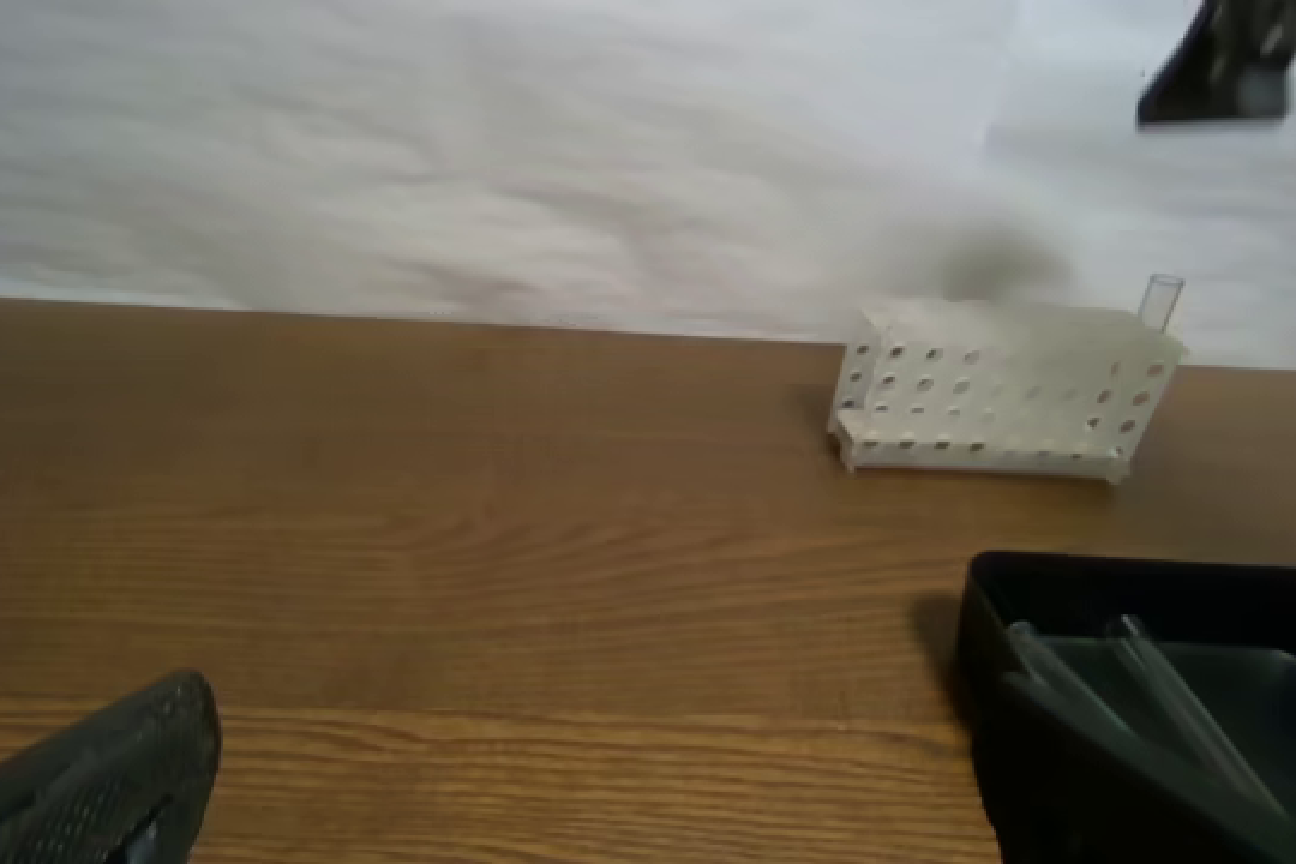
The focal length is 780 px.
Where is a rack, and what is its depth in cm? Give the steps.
Position in the image: (1004, 397)
Opposite edges: (834, 391), (1170, 379)
Apparent size = √((1170 - 834)² + (391 - 379)²) = 336 px
True size ≈ 19.3 cm
Distance = focal length × true size / apparent size = 780 × 19.3 / 336 = 44.8 cm
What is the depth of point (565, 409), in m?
0.519
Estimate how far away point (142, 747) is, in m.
0.083
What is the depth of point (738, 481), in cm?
45.7
